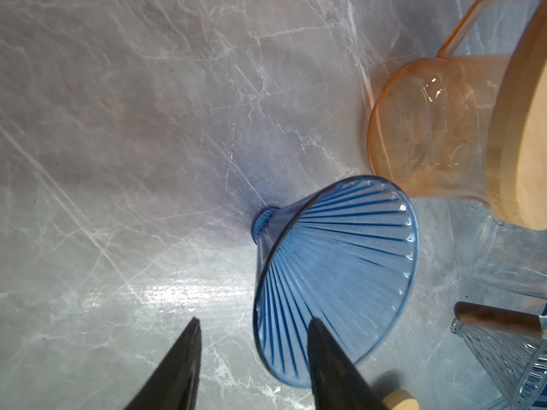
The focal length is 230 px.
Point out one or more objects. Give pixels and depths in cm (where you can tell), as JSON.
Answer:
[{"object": "blue ribbed cone", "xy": [336, 270]}, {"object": "tabletop", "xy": [78, 177], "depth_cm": 11.2}]

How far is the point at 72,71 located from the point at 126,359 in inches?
6.38

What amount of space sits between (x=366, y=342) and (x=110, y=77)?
0.19 metres

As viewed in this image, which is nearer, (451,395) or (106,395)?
(106,395)

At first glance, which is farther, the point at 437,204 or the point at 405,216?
the point at 437,204

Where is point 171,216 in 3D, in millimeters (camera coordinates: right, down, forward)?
(-64, 7, 138)

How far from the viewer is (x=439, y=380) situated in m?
0.40

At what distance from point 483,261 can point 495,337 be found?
0.10 metres

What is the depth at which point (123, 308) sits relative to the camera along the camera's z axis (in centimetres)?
13.8

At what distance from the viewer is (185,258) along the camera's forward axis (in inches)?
5.88

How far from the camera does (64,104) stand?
10.2cm

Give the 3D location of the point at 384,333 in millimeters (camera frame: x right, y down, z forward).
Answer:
(60, 66, 132)

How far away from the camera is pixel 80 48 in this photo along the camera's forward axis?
0.10 meters

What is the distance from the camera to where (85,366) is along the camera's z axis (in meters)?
0.14

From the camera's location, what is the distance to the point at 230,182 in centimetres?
15.1

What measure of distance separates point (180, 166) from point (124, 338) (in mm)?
110

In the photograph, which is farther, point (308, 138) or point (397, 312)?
point (308, 138)

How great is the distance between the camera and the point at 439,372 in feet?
1.28
